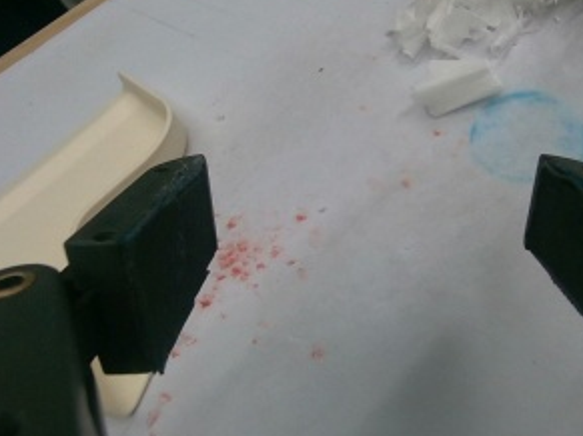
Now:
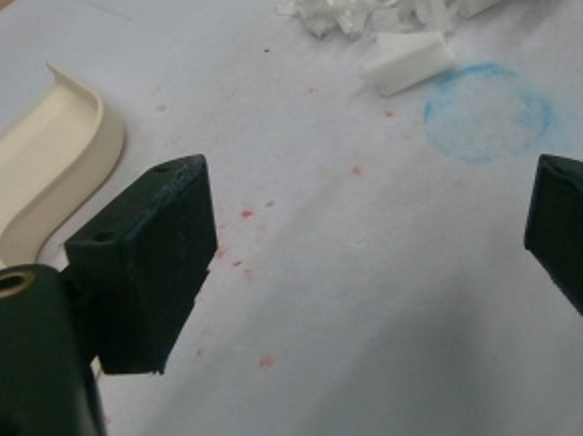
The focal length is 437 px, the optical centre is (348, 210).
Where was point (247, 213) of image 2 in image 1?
[301, 217]
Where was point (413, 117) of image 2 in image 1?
[460, 137]
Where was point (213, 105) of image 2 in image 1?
[270, 117]
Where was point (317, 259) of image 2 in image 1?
[367, 262]
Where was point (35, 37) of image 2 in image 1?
[103, 48]
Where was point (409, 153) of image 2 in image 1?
[456, 169]
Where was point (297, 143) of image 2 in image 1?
[349, 155]
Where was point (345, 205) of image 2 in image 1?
[394, 214]
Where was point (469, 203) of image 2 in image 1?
[512, 218]
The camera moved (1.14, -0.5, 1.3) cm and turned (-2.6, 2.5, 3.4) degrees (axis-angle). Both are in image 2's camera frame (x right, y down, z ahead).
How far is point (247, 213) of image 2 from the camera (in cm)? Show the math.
In image 1: (301, 217)
Lens distortion: small
Corrected for the turn = (301, 217) rotated by (2.6, -2.5, -3.4) degrees = (282, 201)
Disparity in x = 282 − 247 = 35 px
Pixels from centre = 282 − 348 = -66 px
Depth = (focal length × move right − pixels from centre × move ahead) ÷ disparity = (437 × 1.14 − (-66) × 1.3) ÷ 35 = (498.18 − (-85.8)) ÷ 35 = 583.98 ÷ 35 = 16.7 cm
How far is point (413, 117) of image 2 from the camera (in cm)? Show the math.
In image 1: (460, 137)
Lens distortion: small
Corrected for the turn = (460, 137) rotated by (2.6, -2.5, -3.4) degrees = (436, 111)
Disparity in x = 436 − 413 = 23 px
Pixels from centre = 436 − 348 = 88 px
Depth = (focal length × move right − pixels from centre × move ahead) ÷ disparity = (437 × 1.14 − 88 × 1.3) ÷ 23 = (498.18 − 114.4) ÷ 23 = 383.78 ÷ 23 = 16.7 cm
